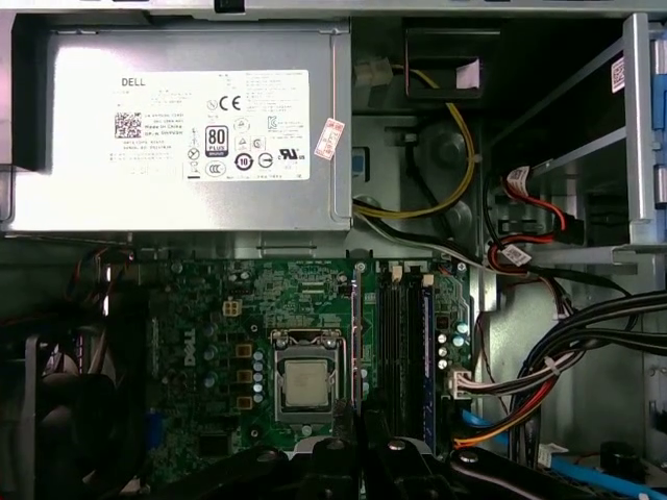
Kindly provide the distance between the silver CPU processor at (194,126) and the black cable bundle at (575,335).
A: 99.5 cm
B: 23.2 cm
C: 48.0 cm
B
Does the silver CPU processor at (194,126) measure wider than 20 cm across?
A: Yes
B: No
B
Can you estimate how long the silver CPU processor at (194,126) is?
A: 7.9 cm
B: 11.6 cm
B
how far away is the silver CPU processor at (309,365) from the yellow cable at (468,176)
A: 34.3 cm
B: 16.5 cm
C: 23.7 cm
B
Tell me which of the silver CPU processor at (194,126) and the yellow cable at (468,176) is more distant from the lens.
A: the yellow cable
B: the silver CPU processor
A
